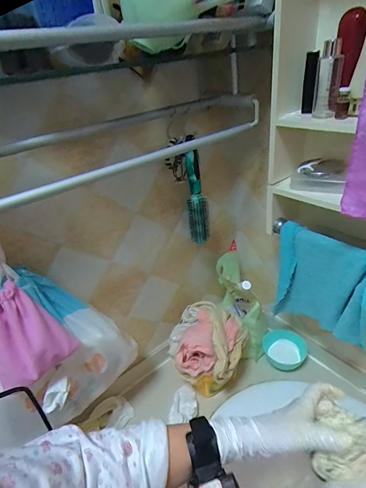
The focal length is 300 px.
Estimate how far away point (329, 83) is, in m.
0.40
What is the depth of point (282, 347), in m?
0.72
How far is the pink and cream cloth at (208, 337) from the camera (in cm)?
63.4
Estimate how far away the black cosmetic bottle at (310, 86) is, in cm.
43.7
